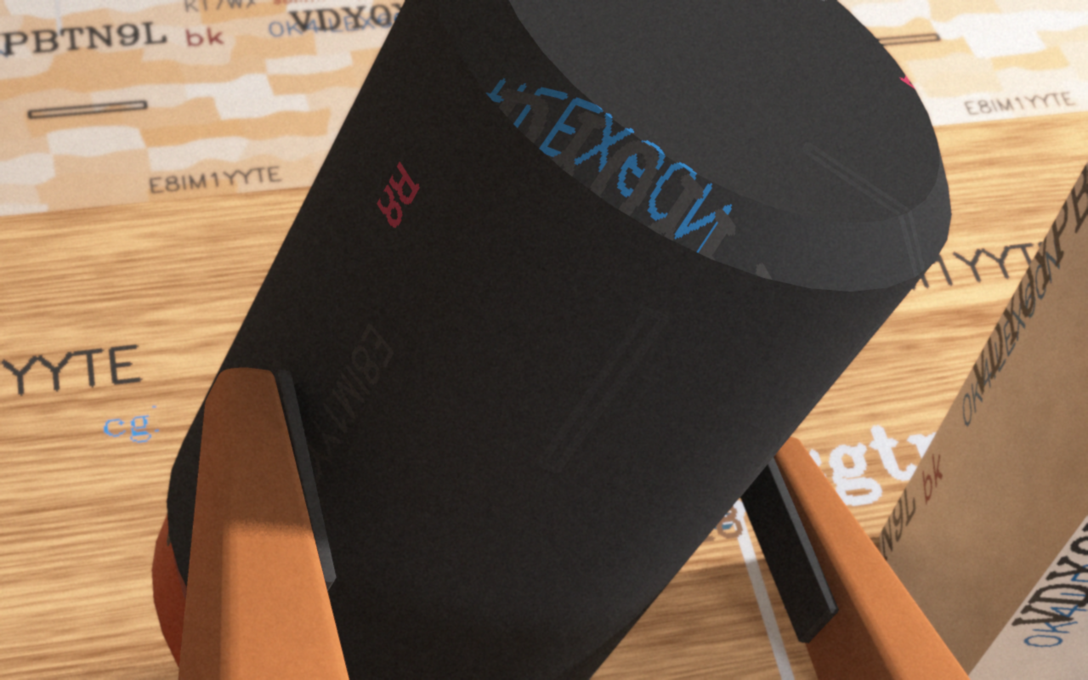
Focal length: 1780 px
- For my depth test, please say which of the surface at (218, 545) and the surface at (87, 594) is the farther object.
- the surface at (87, 594)
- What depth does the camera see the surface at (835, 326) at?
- about 22.6 centimetres
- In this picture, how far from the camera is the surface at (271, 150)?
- about 134.3 centimetres
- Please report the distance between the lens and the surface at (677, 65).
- about 22.7 centimetres
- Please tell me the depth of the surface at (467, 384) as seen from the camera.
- about 23.0 centimetres
